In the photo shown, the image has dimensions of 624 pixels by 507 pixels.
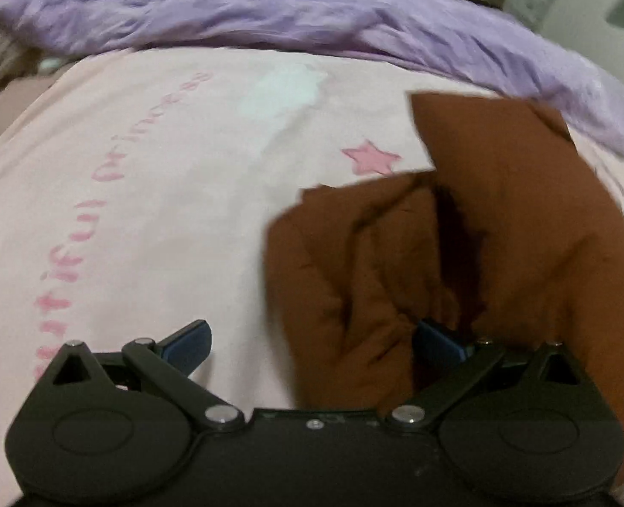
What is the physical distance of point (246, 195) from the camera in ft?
0.770

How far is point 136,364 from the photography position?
7.6 centimetres

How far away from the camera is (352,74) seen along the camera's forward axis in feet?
1.222

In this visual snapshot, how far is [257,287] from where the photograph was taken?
0.195 m

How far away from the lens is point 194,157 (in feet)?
0.829

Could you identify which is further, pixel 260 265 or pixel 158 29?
pixel 158 29

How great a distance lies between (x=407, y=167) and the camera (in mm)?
278

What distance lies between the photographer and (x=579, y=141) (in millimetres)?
408

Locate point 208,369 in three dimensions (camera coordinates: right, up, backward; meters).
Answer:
(-0.057, -0.065, -0.162)

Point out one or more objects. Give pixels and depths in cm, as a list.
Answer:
- pink bedspread (138, 222): 20.9 cm
- lilac duvet (266, 10): 38.1 cm

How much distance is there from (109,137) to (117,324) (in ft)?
0.666

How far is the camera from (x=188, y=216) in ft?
0.714

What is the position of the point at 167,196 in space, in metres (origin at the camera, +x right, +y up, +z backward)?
(-0.112, 0.044, -0.226)

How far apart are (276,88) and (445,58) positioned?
31.2 centimetres

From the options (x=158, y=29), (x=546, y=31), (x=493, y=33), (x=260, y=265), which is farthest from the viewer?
(x=546, y=31)

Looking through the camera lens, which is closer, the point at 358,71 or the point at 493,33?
the point at 358,71

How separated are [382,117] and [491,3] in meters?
2.453

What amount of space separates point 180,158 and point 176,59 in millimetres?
238
